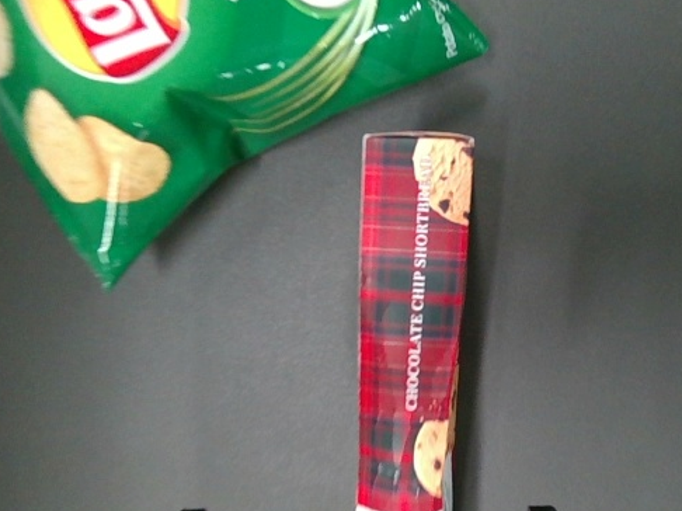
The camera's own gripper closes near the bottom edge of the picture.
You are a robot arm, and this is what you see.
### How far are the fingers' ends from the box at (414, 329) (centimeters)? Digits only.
6.8

